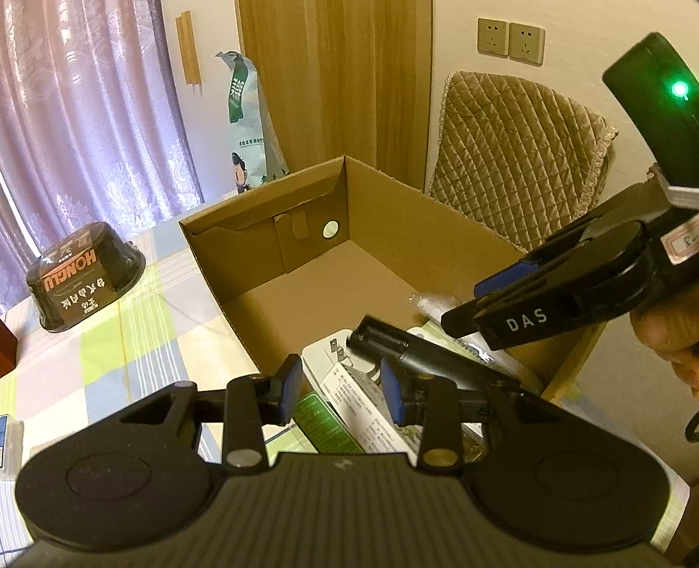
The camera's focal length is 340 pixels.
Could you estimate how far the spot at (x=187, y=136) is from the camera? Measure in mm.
1112
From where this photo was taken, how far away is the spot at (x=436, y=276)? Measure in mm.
351
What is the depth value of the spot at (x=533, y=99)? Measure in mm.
528
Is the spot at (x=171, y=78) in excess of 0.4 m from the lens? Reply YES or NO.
YES
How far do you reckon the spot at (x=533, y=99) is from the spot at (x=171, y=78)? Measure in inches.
46.8
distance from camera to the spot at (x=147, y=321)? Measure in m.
0.373
